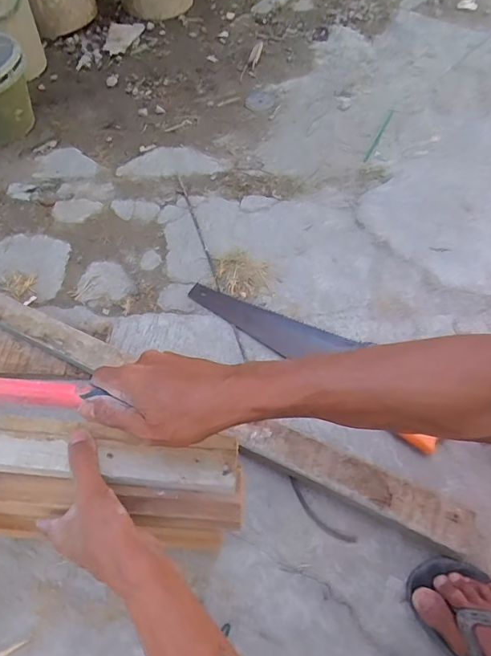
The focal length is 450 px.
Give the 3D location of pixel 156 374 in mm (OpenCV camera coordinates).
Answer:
(-75, 39, 371)

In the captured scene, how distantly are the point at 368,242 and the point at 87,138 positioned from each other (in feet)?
2.500

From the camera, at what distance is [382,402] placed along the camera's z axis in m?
0.351

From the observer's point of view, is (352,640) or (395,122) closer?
(352,640)

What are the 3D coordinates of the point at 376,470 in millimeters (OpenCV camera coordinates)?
(182, 200, 650)

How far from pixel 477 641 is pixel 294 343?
452 mm

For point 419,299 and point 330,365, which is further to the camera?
point 419,299

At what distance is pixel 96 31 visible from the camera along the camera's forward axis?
1.360 metres

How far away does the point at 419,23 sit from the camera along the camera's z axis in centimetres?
136.1

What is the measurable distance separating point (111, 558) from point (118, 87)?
1.256m

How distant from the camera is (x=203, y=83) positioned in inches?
48.37

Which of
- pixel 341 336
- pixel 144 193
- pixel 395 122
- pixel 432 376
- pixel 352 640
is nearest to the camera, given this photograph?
pixel 432 376

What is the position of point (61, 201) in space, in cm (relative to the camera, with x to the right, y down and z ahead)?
(-42.0, -28.9, 98.8)

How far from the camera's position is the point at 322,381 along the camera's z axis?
1.153 feet

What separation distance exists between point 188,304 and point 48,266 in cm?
30.8

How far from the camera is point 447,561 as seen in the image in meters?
0.603

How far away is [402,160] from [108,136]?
73.7 cm

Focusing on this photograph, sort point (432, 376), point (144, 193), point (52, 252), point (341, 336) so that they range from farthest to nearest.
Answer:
point (144, 193)
point (52, 252)
point (341, 336)
point (432, 376)

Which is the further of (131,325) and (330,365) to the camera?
(131,325)

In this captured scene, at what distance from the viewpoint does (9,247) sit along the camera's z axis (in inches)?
36.03

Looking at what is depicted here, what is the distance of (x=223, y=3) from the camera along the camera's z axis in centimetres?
144.5

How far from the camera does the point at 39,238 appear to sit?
0.931 metres

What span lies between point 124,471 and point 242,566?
0.282 metres
